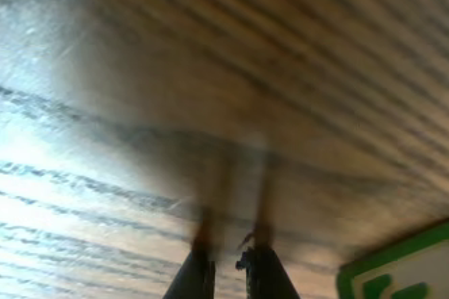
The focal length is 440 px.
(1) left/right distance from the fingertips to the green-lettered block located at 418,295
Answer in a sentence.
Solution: The arm's lateral step to align the jaws with the green-lettered block located at 418,295 is 1.5 in right.
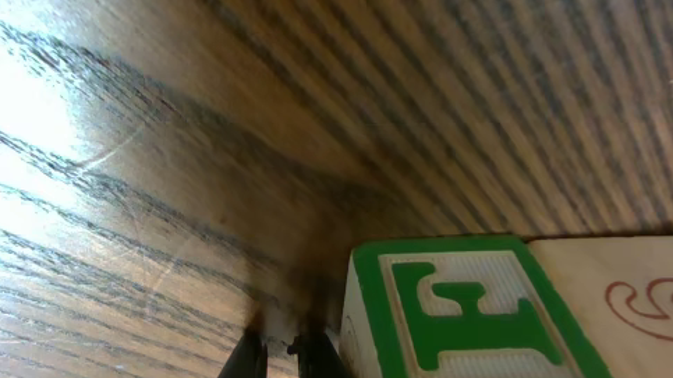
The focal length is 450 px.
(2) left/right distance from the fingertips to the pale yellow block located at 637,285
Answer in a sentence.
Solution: The arm's lateral step to align the jaws with the pale yellow block located at 637,285 is 2.4 in right.
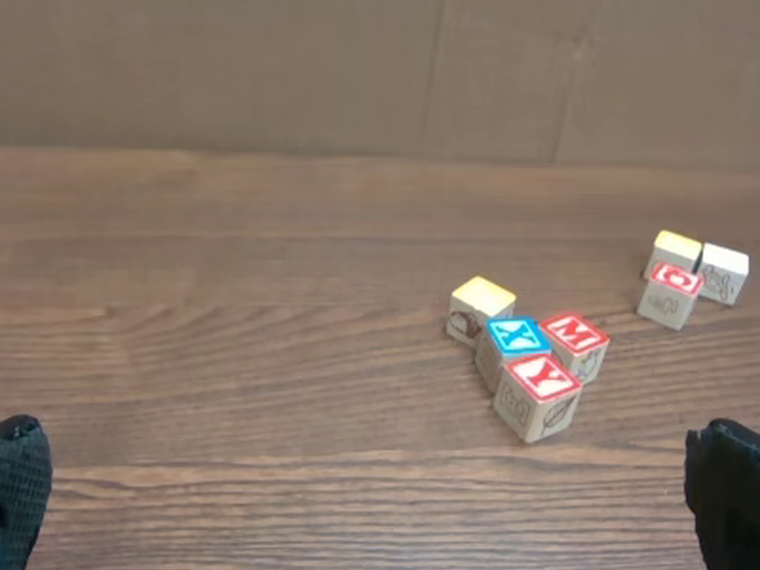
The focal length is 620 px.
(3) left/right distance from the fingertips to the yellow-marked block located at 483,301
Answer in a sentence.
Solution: The arm's lateral step to align the jaws with the yellow-marked block located at 483,301 is 2.8 in right.
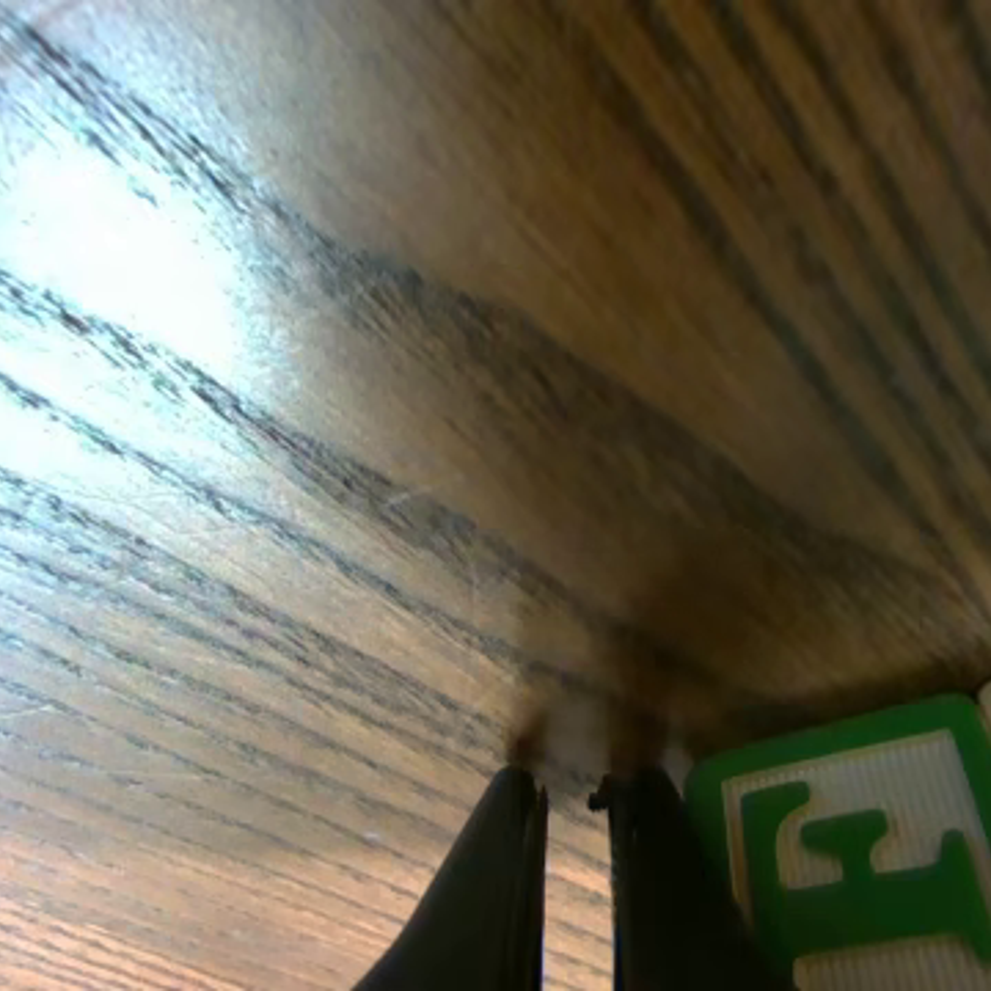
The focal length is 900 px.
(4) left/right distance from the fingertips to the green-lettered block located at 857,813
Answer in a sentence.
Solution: The arm's lateral step to align the jaws with the green-lettered block located at 857,813 is 1.1 in right.
